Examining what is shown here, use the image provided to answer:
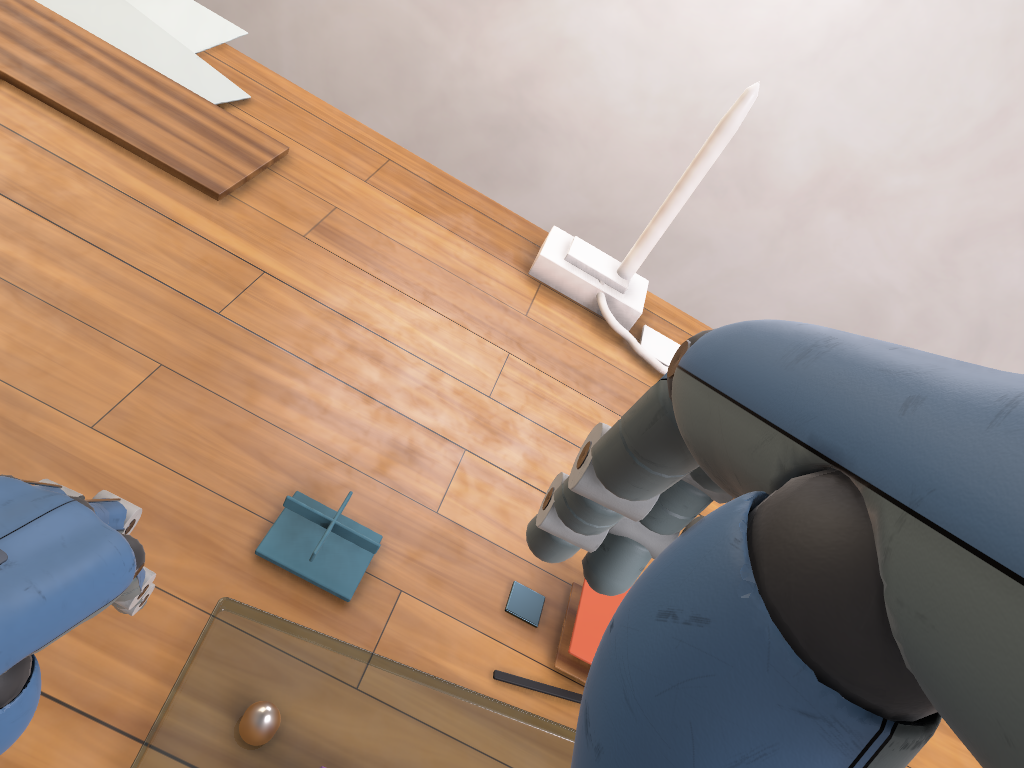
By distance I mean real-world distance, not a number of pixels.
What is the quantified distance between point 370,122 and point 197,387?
5.796 feet

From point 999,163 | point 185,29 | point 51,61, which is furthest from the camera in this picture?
point 999,163

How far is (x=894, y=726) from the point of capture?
0.103m

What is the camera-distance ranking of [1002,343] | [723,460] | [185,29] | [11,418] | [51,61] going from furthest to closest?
1. [1002,343]
2. [185,29]
3. [51,61]
4. [11,418]
5. [723,460]

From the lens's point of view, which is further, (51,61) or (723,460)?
(51,61)

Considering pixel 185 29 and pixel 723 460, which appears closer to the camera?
pixel 723 460

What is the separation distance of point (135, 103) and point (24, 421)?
25.48 inches

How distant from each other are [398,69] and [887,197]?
60.02 inches

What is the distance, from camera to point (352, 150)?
1385mm

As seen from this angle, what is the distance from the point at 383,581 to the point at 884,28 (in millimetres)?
1939

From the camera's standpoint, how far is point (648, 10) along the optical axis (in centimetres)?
201.3

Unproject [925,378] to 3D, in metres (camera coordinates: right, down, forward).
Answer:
(0.063, -0.001, 0.111)

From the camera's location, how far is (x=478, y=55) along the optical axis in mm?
2194

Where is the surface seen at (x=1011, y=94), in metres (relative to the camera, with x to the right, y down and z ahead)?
(1.312, -0.761, 1.919)

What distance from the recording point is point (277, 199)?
1.178 m

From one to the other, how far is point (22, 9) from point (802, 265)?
207.5 cm

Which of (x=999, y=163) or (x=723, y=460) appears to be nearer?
(x=723, y=460)

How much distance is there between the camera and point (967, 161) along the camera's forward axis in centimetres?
203.6

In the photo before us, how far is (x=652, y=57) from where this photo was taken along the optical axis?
2079 millimetres

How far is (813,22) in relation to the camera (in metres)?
1.934

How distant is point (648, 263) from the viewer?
8.034 ft

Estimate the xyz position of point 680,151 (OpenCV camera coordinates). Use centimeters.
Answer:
(51.0, -70.4, 221.1)

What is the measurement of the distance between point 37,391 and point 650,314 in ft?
3.469
